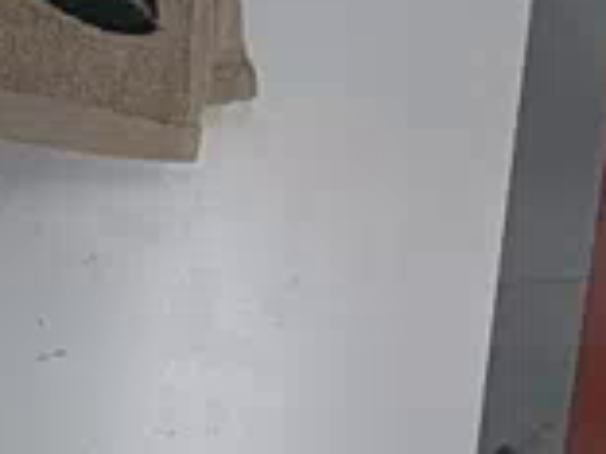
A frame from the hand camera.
Out of the point at (588,292) and the point at (301,238), which one is the farther away? Format: JSON
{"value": "point at (588,292)"}
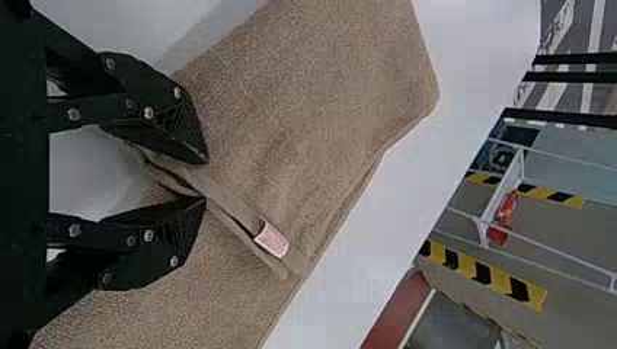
Out of the point at (478,188) and the point at (80,191), which one is the farther away? Format: JSON
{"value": "point at (478,188)"}
